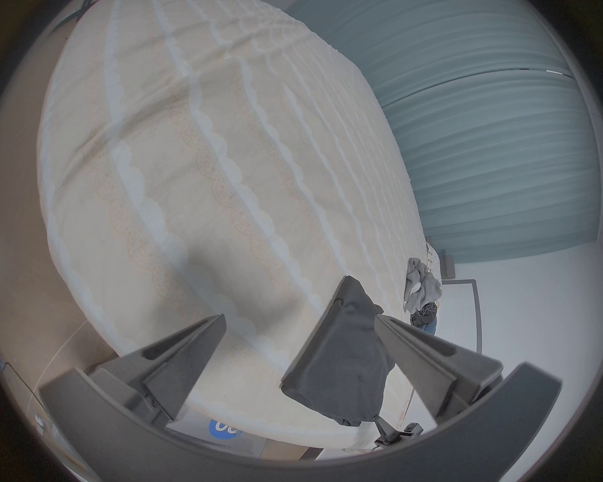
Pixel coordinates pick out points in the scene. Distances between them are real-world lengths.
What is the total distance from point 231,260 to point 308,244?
93 millimetres

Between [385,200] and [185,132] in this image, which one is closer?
[185,132]

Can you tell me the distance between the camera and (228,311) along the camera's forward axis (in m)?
0.118

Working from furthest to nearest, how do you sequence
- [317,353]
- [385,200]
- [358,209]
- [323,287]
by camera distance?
[385,200] > [358,209] > [323,287] > [317,353]

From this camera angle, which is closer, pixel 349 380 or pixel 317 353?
pixel 317 353

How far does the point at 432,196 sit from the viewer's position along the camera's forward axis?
1.201 metres

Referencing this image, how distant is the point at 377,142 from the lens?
49.0 cm

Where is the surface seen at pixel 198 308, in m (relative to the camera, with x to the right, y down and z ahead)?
(-0.075, 0.049, 0.103)

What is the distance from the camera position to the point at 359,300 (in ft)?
0.755

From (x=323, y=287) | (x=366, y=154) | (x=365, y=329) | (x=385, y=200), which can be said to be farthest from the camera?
(x=385, y=200)

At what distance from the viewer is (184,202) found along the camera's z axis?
0.105 metres

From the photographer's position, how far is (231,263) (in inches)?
4.98

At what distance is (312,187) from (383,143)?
58.7 centimetres

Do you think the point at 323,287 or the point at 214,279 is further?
the point at 323,287

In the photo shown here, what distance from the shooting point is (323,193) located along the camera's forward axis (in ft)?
0.730

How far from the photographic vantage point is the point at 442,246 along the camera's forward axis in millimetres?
1442

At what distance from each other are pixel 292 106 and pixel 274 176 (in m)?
0.134

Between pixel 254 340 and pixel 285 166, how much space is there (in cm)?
18.5

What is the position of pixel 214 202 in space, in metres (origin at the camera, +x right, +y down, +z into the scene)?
(-0.070, -0.032, 0.122)

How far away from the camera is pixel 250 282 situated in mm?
136

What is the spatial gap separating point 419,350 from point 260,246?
0.137 metres

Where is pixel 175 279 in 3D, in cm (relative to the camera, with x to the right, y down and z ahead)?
(-8.7, 2.7, 9.5)

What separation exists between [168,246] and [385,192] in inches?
20.47
